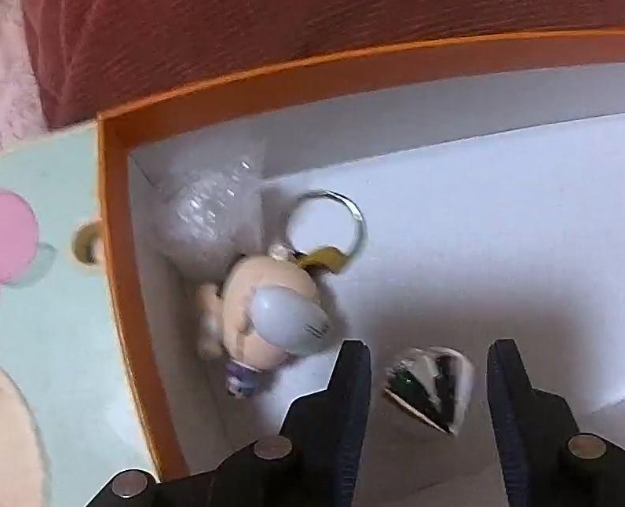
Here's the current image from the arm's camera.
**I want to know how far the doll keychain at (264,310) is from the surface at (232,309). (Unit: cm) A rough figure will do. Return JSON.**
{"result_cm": 1}

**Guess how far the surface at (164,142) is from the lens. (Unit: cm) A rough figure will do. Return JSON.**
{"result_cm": 13}

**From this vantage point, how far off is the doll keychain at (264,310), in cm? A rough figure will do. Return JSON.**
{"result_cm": 13}

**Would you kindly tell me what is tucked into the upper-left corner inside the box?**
It is a piece of crumpled clear plastic.

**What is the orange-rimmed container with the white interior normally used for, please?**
It is normally used for holding or storing things.

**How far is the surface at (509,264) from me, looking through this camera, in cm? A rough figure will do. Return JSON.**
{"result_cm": 17}

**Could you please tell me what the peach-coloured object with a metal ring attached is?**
A figure keychain

